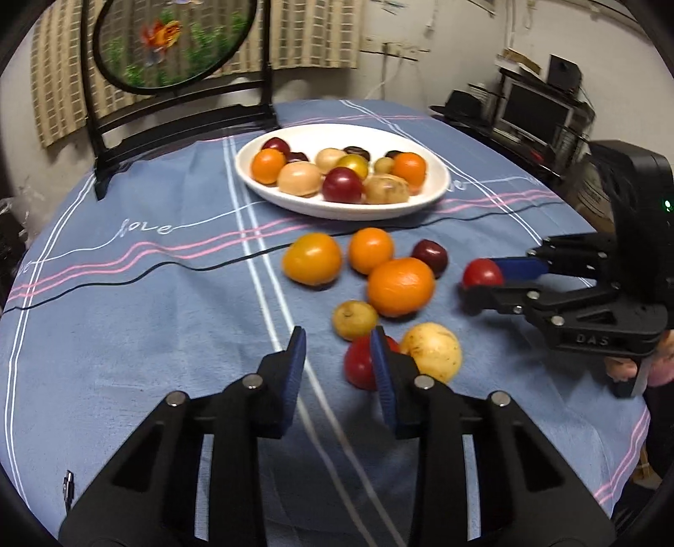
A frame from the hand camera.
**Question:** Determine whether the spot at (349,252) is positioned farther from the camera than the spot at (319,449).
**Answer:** yes

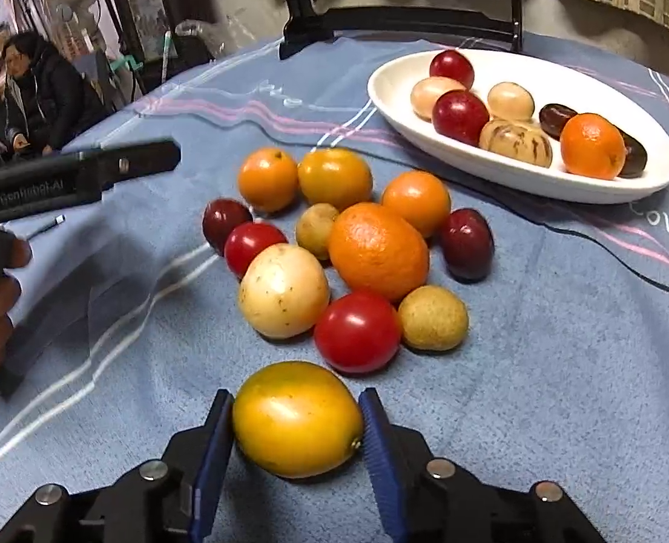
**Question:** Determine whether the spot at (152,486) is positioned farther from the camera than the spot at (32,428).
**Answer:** no

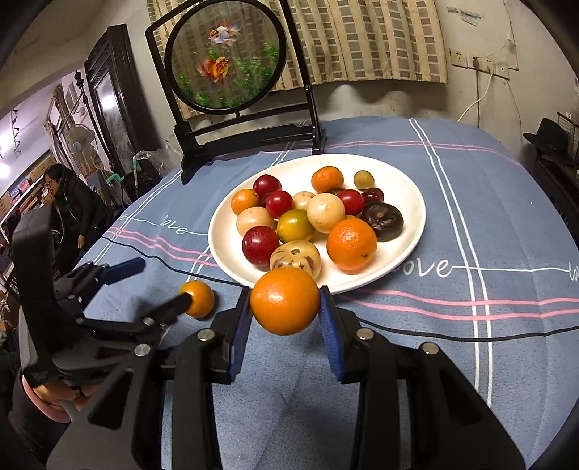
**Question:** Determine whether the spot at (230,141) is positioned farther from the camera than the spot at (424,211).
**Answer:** yes

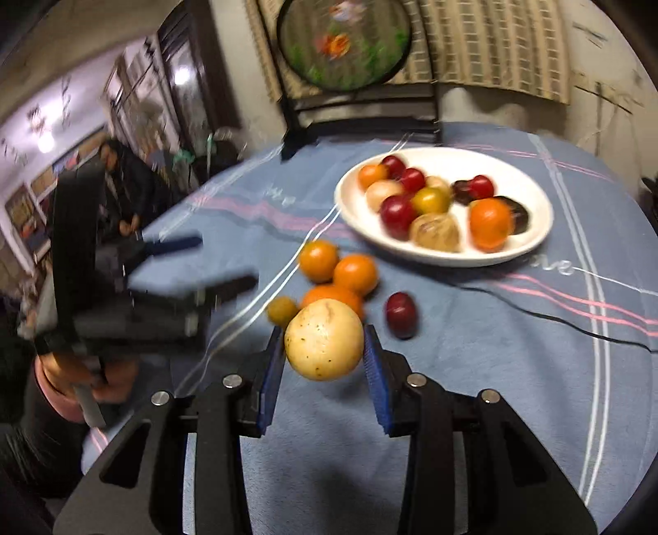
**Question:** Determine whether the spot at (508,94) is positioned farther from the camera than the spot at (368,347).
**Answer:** yes

